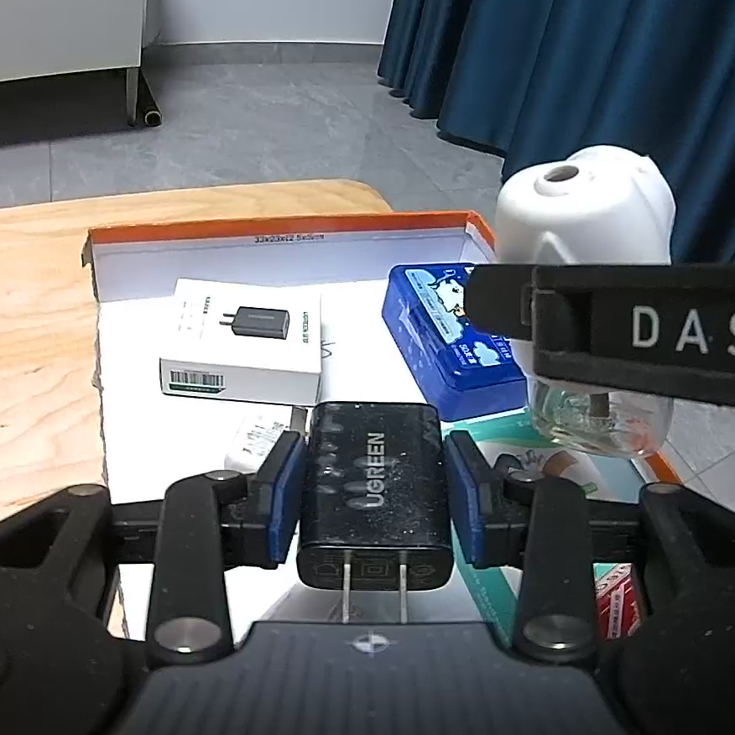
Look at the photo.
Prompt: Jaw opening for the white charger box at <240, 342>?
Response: 7.4 cm

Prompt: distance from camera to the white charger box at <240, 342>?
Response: 28.3 cm

